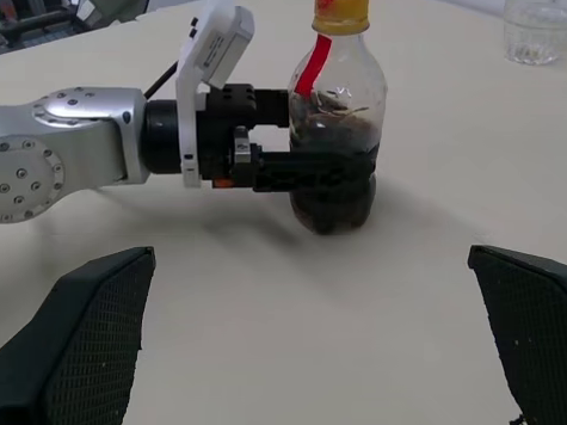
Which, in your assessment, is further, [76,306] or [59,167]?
[59,167]

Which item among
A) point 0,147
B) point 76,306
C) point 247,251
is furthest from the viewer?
point 247,251

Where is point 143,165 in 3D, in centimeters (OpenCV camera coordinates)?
(-9.2, -3.1, 30.7)

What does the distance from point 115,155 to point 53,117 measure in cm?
4.2

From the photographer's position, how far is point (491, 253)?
0.321 feet

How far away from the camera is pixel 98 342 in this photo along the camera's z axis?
7.0 cm

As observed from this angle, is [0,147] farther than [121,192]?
No

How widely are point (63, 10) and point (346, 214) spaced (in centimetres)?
104.5

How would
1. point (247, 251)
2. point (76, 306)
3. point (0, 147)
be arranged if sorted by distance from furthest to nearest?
point (247, 251), point (0, 147), point (76, 306)

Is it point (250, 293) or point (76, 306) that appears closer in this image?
point (76, 306)

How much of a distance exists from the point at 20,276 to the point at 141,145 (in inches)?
5.20

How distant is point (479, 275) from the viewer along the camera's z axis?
10.1cm

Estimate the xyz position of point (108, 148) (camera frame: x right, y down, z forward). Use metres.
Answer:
(-0.109, -0.040, 0.289)

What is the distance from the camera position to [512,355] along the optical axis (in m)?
0.088

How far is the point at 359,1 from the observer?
259mm

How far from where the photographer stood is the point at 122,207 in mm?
382

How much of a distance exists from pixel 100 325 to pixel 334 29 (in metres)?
0.232

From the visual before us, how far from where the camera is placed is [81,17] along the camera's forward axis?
3.498 ft

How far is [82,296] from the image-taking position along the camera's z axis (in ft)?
0.231

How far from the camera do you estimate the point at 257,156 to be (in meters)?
0.290

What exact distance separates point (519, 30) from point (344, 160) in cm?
39.1

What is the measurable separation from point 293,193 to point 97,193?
179 millimetres

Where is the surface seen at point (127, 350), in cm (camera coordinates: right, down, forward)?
(-2.8, 2.5, 8.4)
